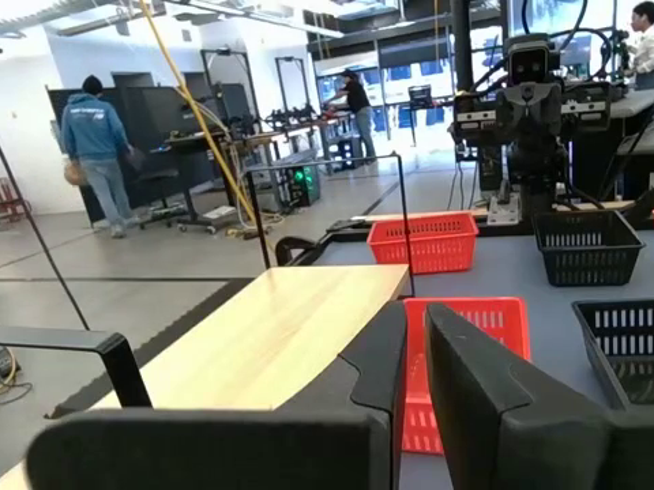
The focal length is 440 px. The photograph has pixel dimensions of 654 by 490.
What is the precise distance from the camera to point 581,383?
0.352m

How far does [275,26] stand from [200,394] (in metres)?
5.076

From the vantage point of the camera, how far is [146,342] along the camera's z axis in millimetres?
2557

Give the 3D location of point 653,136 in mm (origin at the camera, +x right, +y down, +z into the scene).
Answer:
(781, -260, 980)

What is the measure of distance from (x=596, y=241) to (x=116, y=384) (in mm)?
685

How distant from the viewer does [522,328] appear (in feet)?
1.134

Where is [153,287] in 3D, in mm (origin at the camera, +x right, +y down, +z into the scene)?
(-1251, 313, 3336)

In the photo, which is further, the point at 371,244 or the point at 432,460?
the point at 371,244

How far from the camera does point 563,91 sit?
1.712 feet

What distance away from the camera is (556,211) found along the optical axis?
71.4 centimetres

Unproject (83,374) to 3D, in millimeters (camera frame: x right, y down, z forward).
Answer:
(-1269, 685, 2431)

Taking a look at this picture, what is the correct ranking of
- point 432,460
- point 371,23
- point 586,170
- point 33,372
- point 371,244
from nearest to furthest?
point 432,460, point 371,244, point 586,170, point 33,372, point 371,23

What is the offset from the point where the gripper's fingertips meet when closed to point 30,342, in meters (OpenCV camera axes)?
(-0.128, 0.015, 0.062)

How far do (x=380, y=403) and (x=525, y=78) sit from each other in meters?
0.580

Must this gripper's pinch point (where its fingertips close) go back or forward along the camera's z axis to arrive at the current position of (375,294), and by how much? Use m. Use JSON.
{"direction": "forward", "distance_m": 0.370}

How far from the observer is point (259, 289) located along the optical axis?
54.5 cm

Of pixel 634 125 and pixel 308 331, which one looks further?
pixel 634 125

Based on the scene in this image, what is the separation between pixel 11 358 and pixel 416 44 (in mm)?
4151

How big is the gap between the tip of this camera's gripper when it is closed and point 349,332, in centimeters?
30.8

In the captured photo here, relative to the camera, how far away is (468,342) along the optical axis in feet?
0.257

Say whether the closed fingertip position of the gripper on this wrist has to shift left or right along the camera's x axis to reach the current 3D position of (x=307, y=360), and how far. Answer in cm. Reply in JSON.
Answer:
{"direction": "left", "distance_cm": 3.7}

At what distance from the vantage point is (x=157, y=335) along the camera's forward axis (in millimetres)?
2606

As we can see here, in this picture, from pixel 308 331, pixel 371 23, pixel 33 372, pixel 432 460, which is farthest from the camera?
pixel 371 23

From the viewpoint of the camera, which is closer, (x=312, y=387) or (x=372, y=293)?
(x=312, y=387)

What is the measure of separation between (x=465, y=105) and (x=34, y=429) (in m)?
2.306

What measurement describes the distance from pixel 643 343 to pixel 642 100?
1072 mm

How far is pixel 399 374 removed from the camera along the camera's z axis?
0.075m
